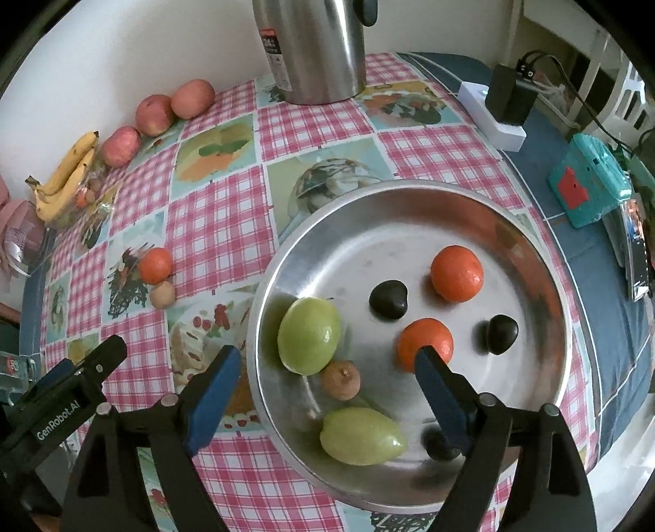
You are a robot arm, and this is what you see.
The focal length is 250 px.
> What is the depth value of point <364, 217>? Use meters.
about 0.181 m
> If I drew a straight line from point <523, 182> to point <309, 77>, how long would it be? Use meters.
about 0.273 m
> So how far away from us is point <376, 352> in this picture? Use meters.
about 0.170 m
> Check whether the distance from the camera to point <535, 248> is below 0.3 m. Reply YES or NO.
YES
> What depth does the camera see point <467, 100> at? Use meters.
about 0.224 m
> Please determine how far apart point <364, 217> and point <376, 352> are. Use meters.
about 0.099 m
